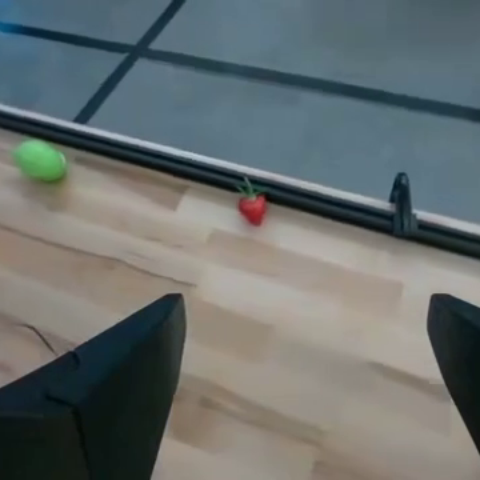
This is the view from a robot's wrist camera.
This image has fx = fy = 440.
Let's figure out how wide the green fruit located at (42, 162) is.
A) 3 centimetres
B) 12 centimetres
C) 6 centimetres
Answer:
C
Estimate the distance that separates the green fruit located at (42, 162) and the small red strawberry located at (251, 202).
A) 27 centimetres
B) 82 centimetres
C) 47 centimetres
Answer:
A
